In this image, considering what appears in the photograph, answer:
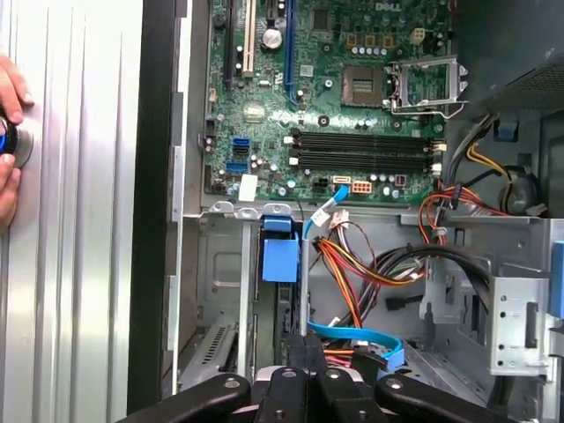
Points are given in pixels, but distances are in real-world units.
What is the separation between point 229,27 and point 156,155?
21.3 cm

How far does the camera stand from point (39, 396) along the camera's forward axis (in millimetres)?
370

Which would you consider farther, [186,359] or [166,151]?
[186,359]

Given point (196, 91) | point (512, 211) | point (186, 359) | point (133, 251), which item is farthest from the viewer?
point (512, 211)

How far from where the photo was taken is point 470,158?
0.325 metres

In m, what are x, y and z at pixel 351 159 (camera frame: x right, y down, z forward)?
(0.069, -0.056, 0.347)

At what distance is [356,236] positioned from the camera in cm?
36.3

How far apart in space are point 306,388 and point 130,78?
0.371 meters

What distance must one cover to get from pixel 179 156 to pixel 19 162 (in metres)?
0.261

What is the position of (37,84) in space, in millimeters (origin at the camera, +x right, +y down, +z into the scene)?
(-260, -140, 366)

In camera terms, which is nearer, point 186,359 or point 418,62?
point 186,359

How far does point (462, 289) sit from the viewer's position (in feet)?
1.167

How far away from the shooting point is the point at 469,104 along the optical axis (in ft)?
1.067

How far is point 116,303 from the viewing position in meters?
0.371

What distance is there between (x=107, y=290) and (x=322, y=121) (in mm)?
287

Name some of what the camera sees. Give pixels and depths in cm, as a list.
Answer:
- dark strip (284, 308): 21.9 cm

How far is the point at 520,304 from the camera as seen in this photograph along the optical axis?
21.0 centimetres

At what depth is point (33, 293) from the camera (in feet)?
1.210
